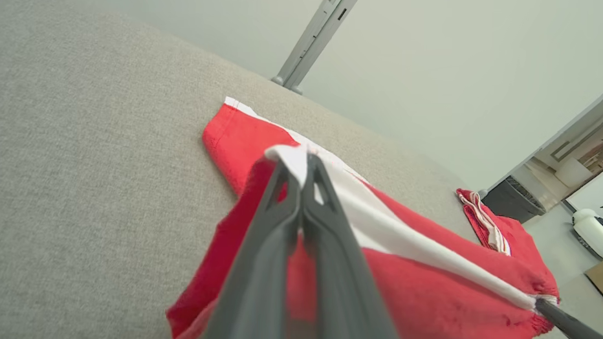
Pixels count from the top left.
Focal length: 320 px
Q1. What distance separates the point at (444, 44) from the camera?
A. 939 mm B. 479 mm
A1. A. 939 mm

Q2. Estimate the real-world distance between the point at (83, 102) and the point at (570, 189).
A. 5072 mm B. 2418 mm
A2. A. 5072 mm

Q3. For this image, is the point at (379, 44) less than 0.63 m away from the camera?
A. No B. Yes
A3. A. No

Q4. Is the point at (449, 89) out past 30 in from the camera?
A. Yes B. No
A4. A. Yes

